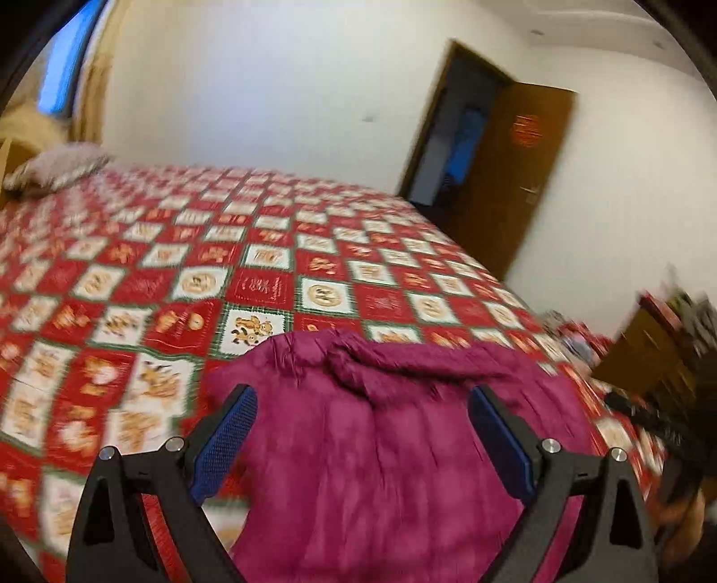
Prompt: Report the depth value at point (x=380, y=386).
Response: About 26.1 cm.

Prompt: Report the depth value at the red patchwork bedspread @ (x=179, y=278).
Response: About 34.2 cm.

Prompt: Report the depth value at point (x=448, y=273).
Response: About 62.4 cm.

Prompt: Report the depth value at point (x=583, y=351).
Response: About 124.6 cm.

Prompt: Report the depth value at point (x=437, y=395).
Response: About 28.5 cm.

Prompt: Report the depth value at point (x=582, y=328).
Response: About 141.4 cm.

